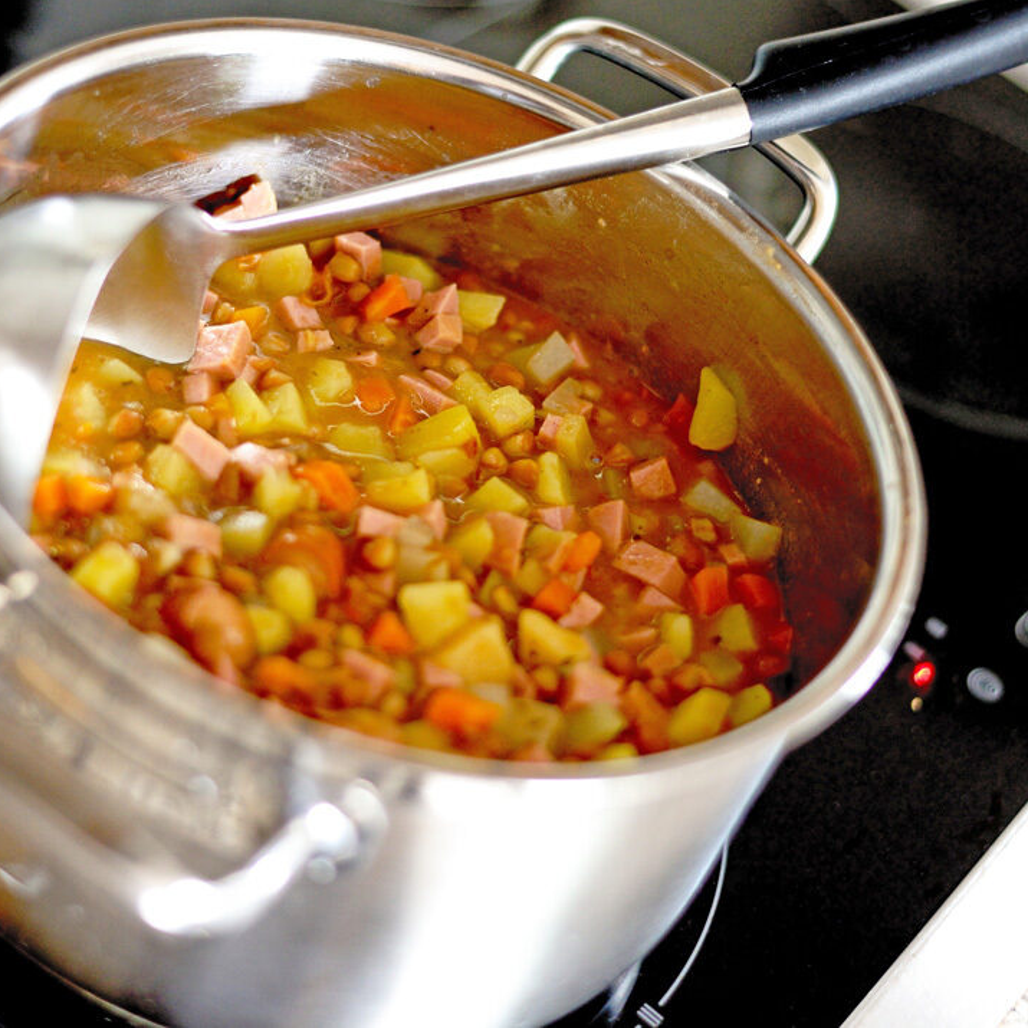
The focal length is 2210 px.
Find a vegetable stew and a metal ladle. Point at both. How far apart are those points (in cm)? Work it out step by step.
Vegetable stew: pixel (419, 514), depth ≈ 50.5 cm
Metal ladle: pixel (787, 95), depth ≈ 48.2 cm
Offset in the image plane ≈ 12.3 cm
Depth offset = 50.5 - 48.2 = 2.3 cm
Distance = sqrt(offset in the image plane^2 + depth offset^2) = sqrt(12.3^2 + 2.3^2) = 12.5 cm
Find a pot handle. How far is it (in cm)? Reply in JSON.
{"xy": [38, 792], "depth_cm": 39.1}
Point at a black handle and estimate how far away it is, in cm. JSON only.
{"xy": [995, 28], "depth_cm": 49.1}
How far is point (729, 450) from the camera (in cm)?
56.2
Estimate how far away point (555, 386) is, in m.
0.568
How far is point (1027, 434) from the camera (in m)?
0.585
